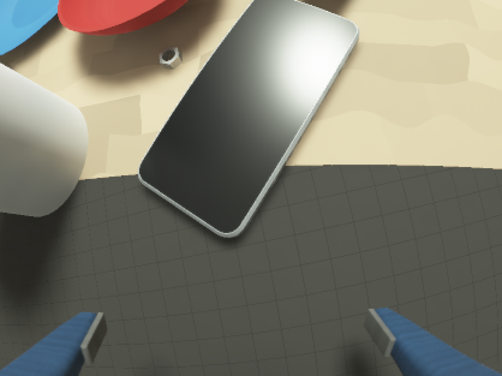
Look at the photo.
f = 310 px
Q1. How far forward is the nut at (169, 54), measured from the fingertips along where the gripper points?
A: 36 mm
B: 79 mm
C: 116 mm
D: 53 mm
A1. C

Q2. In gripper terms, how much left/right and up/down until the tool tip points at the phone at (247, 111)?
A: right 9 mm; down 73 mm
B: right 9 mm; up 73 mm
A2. B

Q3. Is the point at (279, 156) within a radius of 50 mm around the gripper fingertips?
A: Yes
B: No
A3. B

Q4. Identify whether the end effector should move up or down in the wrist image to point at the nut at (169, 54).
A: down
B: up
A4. B

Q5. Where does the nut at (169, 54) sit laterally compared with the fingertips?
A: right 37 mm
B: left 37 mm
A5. B

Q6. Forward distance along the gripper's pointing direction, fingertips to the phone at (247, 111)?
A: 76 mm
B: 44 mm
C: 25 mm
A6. A

